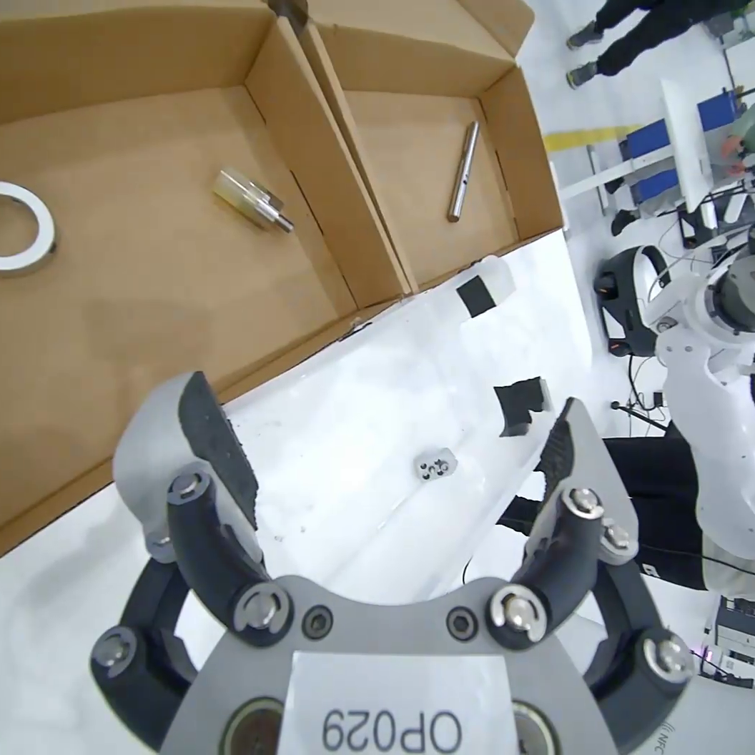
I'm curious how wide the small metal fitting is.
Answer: 2.6 centimeters
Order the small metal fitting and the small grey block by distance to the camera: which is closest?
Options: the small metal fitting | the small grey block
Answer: the small metal fitting
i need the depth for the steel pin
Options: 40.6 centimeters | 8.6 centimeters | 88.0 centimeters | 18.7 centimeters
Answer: 40.6 centimeters
